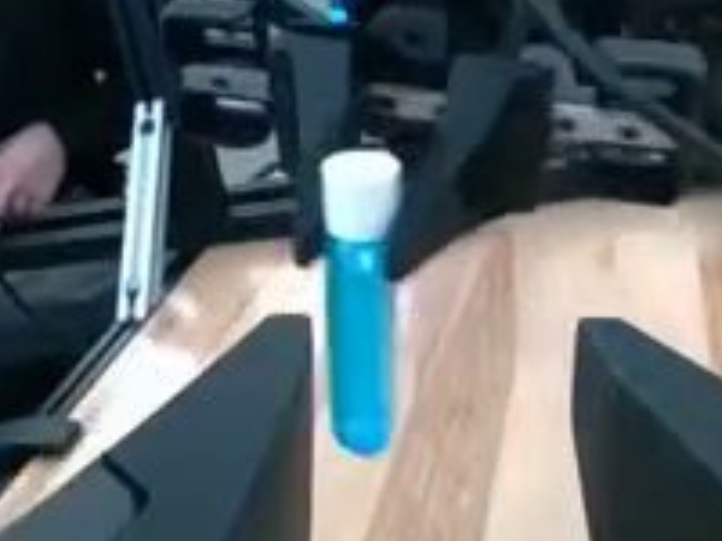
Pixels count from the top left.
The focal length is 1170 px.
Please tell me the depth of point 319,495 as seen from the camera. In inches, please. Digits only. 19.4
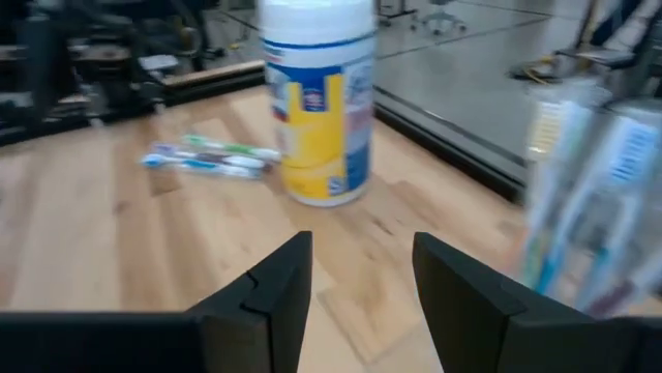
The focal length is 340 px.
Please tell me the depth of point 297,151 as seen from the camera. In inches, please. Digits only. 13.8
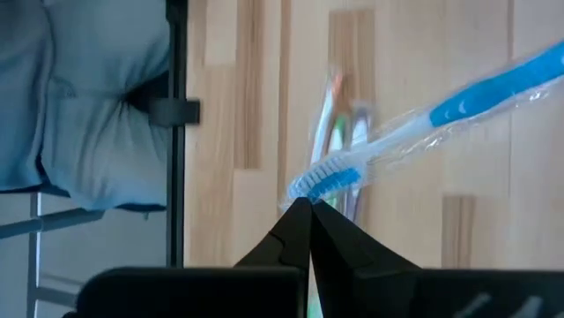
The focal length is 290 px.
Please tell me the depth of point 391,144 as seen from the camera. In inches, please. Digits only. 9.0
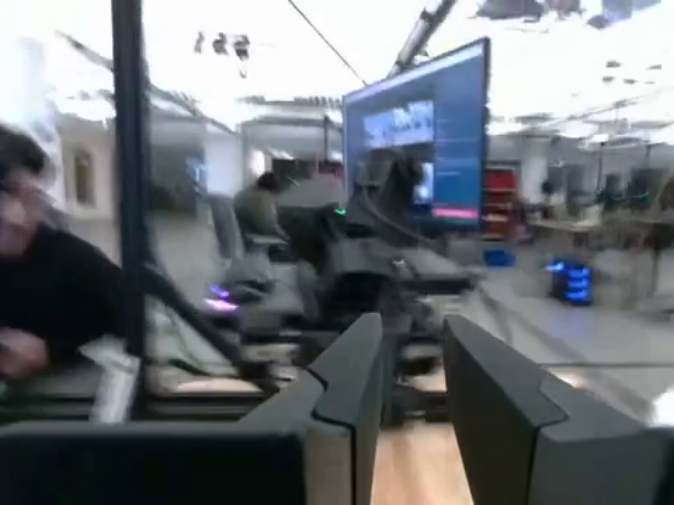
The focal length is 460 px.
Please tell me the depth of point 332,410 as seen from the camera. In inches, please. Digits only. 2.5
